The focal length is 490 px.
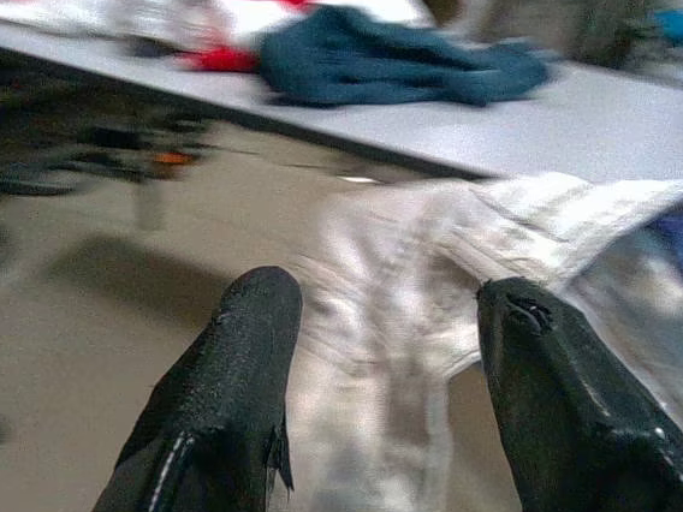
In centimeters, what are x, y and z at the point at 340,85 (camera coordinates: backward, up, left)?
(-47.1, 16.3, 0.0)

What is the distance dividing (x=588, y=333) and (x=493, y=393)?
0.072 ft

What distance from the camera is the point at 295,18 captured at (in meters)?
0.445

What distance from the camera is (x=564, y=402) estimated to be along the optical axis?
0.065 m

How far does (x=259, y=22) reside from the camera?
1.693 ft

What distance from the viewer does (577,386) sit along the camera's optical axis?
64 mm

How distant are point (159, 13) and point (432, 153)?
33.8cm

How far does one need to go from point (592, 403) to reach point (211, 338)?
52mm

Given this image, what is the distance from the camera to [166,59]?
1.672 feet

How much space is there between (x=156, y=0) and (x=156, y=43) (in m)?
0.043

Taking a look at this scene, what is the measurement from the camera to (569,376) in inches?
2.59

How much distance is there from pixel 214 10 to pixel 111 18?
0.107 meters

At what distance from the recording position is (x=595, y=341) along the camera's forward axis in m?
0.071

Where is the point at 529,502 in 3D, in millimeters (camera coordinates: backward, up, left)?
(-74, -38, -29)

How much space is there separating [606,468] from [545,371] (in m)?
0.015

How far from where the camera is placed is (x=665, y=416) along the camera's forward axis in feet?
0.195

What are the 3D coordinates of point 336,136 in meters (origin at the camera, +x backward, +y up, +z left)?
(-0.414, 0.100, 0.004)

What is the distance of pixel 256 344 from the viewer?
0.072 meters
